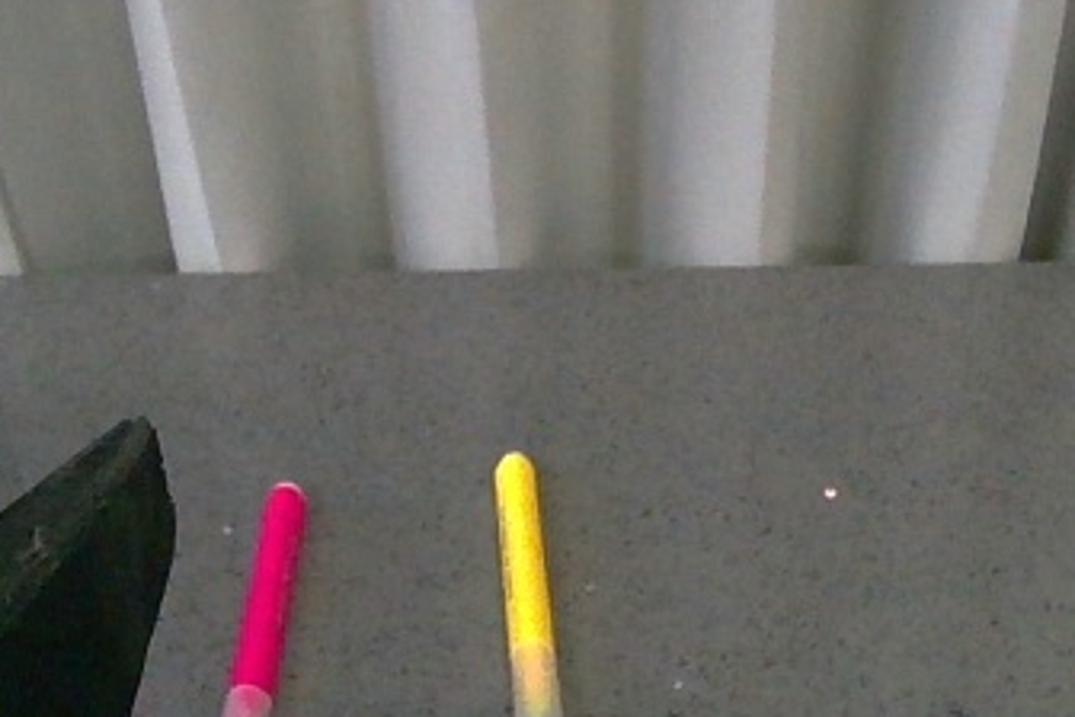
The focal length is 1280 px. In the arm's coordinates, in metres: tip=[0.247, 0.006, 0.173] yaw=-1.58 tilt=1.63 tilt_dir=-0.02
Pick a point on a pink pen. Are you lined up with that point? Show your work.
Pink pen: pixel (257, 673)
Spot straight below the gripper: below the picture
Error right in the picture ≈ -0.120 m
Error up in the picture ≈ 0.225 m
Picture right, in the arm's axes = (cos(yaw), sin(yaw)) = (cos(-1.58), sin(-1.58)) = (-0.009, -1.000)
Picture up, in the arm's axes = (-sin(yaw), cos(yaw)) = (1.000, -0.009)
Move = error right × picture right + error up × picture up = -0.120 × (-0.009, -1.000) + 0.225 × (1.000, -0.009) = (0.226, 0.118) m
Target = tip + move = (0.247, 0.006) + (0.226, 0.118) = (0.473, 0.124) m
Distance to move = √(0.226² + 0.118²) = 0.255 m
Lined up (within 0.02 m)? 0.255 ≥ 0.02, so no
